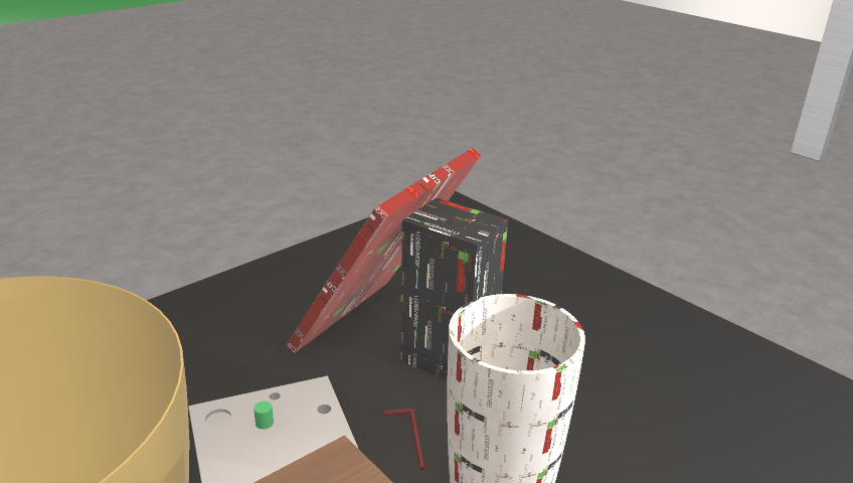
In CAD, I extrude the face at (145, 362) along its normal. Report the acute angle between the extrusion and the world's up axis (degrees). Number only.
85

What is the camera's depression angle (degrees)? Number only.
29

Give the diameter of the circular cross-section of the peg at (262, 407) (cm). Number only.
1.7

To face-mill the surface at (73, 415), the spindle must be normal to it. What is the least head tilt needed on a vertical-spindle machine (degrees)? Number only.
80

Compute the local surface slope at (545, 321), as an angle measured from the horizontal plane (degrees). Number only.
90

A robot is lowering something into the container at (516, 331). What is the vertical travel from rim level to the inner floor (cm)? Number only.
16.3

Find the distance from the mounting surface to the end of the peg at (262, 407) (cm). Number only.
2.0

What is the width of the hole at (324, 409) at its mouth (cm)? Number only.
1.4

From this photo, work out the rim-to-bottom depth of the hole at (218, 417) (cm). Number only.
0.4

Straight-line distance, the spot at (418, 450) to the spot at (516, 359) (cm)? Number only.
12.9

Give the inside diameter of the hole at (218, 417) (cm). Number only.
2.4

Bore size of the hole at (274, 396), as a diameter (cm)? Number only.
1.1

